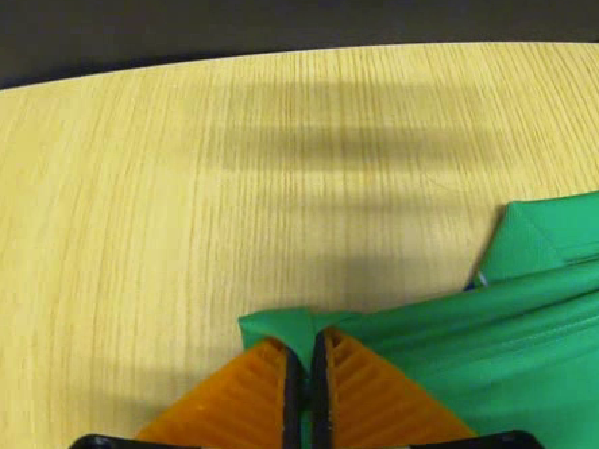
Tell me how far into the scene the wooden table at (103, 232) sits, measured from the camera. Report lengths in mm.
about 195 millimeters
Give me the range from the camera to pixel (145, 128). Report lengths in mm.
about 214 millimeters
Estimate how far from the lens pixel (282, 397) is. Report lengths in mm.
about 113 millimeters
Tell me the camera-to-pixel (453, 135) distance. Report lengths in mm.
about 199 millimeters
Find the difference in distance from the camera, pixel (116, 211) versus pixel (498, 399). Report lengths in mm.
about 47 millimeters
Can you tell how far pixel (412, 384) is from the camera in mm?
about 115 millimeters
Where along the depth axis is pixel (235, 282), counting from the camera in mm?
about 182 millimeters
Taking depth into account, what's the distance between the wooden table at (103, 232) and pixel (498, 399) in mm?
about 196 millimeters
